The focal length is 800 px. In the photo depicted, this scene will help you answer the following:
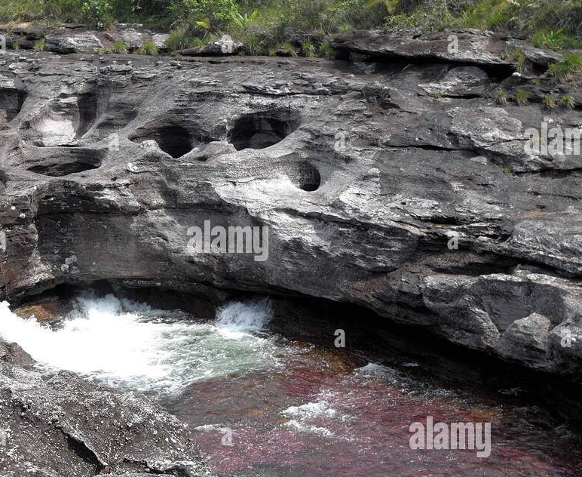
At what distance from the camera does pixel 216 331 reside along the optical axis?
18.7 metres

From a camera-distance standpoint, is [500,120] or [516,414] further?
[500,120]

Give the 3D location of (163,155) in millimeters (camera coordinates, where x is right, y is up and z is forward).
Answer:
(-3041, 1988, 19153)

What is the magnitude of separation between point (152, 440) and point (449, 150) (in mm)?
11029

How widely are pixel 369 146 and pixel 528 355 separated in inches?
258

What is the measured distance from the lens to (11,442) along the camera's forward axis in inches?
338

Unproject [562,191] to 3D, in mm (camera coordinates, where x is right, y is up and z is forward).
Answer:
(5460, 938, 16828)

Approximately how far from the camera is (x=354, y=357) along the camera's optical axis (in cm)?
1729

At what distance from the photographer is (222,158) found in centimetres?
1882

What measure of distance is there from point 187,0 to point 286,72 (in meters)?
9.43

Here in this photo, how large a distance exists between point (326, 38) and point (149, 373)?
13.1 m

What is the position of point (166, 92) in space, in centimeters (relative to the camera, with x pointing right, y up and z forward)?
(-339, 395, 2181)

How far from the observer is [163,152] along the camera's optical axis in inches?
763

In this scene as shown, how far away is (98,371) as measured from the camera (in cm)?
1604

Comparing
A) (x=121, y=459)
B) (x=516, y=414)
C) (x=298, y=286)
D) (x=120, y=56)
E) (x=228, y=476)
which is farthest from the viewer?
(x=120, y=56)

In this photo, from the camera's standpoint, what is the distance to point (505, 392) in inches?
607

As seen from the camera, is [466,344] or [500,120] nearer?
[466,344]

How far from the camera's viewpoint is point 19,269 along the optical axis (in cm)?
1791

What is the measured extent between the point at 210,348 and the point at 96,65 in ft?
36.1

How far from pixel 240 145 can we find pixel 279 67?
2556 mm

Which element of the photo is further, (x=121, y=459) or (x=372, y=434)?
(x=372, y=434)

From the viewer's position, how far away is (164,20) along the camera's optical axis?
31.1 metres

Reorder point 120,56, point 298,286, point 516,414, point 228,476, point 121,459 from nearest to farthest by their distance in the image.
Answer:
point 121,459 → point 228,476 → point 516,414 → point 298,286 → point 120,56
